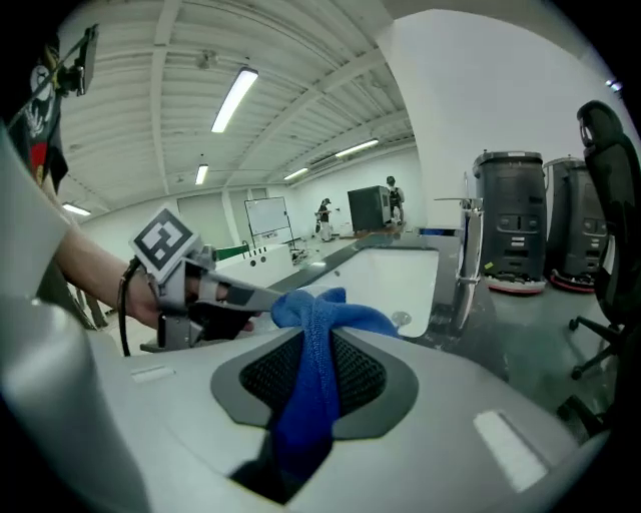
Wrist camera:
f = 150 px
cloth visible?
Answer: Yes.
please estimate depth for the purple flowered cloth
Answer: This image doesn't seem to have a purple flowered cloth in it.
